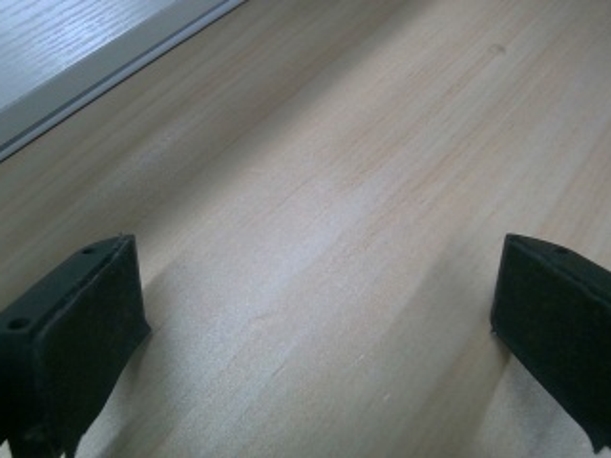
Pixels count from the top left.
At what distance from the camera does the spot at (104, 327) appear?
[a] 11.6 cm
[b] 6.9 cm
b
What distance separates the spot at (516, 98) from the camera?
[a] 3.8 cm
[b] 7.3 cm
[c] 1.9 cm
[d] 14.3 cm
d
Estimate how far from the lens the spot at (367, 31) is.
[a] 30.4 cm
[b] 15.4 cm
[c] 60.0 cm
b
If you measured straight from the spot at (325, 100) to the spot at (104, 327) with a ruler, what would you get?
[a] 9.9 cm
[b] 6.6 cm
a
